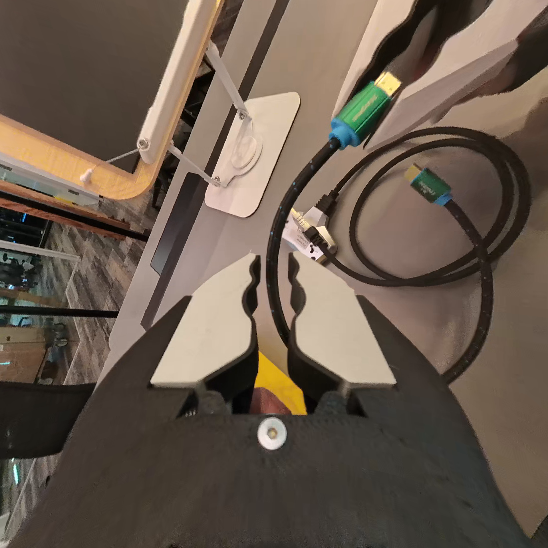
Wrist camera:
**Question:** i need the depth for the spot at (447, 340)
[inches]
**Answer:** 8.4 in.

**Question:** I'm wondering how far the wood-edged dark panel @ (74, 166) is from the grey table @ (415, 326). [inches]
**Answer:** 17.2 in.

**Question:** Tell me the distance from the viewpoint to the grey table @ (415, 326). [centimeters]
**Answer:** 22.9 cm.

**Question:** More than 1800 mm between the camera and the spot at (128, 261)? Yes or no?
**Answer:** Yes.

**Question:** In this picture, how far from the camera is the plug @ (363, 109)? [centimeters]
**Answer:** 11.6 cm.

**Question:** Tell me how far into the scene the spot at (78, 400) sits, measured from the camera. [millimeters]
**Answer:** 853 mm.

